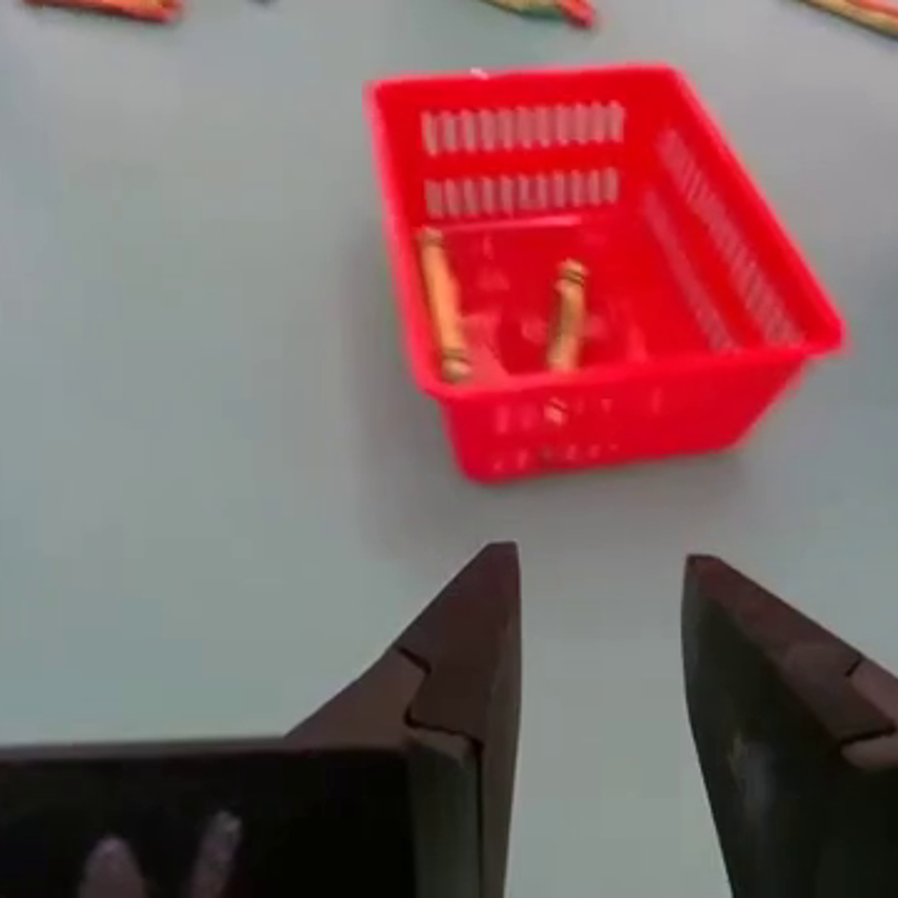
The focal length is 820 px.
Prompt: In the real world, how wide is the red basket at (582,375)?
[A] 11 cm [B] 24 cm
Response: [A] 11 cm

